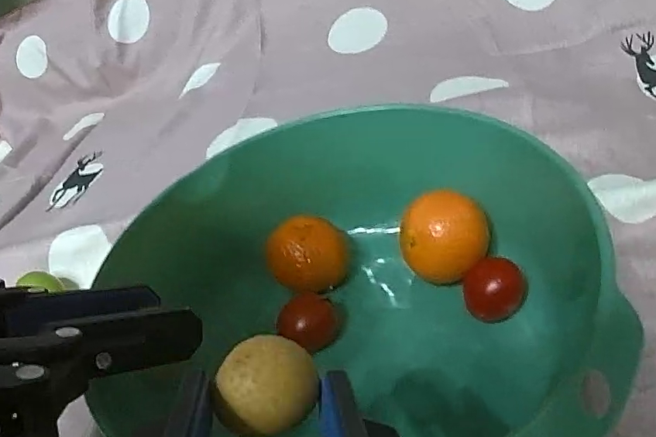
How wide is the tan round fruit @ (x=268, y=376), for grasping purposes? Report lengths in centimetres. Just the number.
2.5
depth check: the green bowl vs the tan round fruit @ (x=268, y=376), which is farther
green bowl
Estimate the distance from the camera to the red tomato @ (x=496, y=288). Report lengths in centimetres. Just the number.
19.4
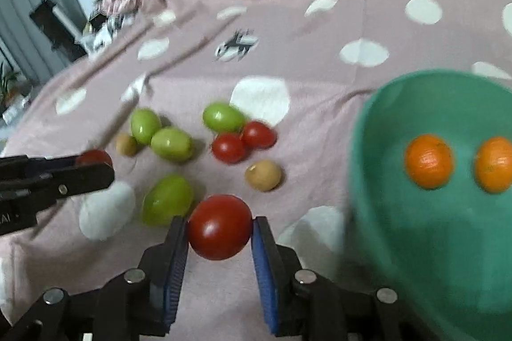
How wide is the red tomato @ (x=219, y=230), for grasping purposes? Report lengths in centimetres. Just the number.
2.8
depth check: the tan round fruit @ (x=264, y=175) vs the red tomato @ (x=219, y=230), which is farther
tan round fruit
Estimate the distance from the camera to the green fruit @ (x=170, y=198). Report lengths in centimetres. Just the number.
21.2
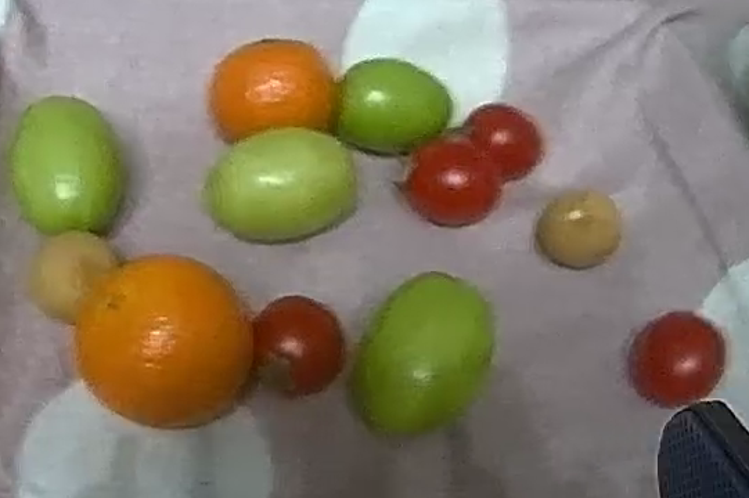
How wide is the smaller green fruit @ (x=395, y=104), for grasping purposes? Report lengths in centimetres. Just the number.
4.2
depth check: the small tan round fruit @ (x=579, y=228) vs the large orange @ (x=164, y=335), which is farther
small tan round fruit
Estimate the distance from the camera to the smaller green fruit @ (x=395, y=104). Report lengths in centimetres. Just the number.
29.5
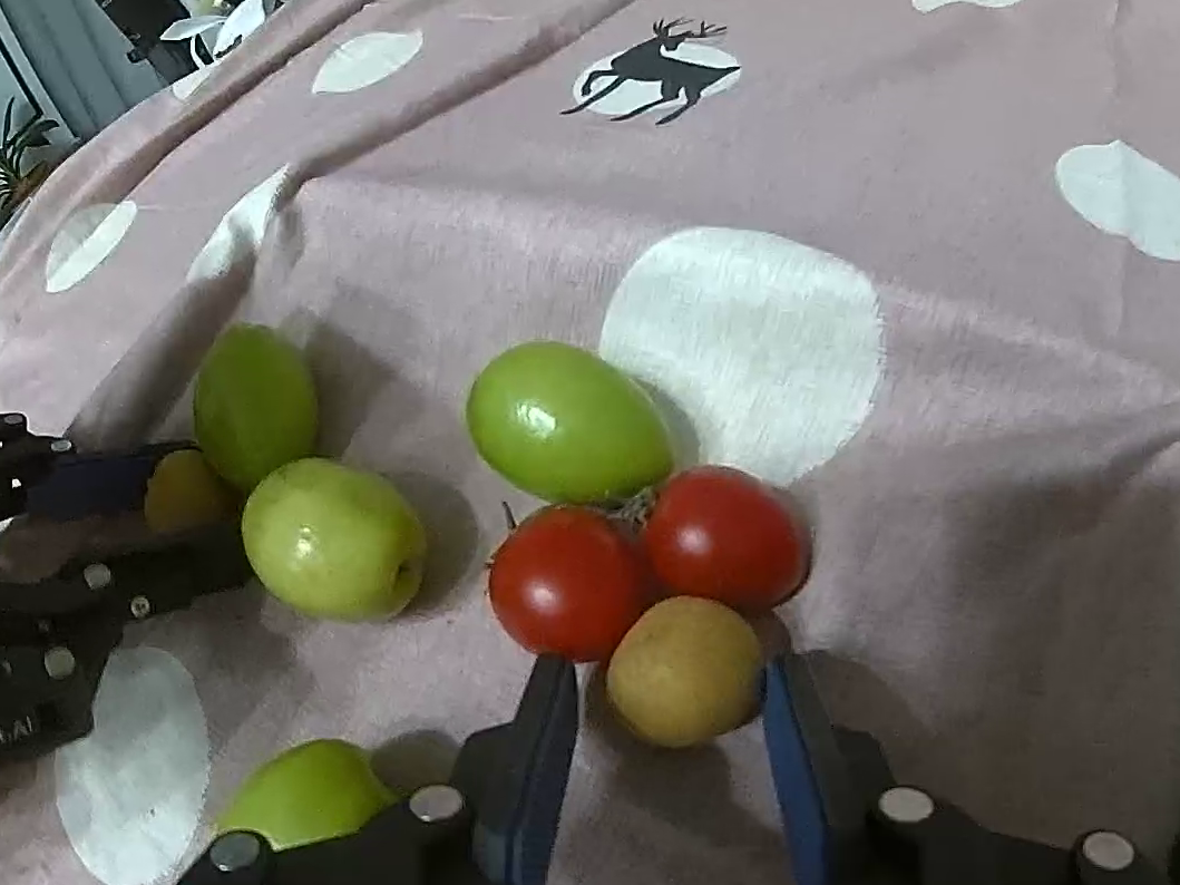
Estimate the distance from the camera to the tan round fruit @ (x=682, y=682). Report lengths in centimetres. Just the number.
10.7
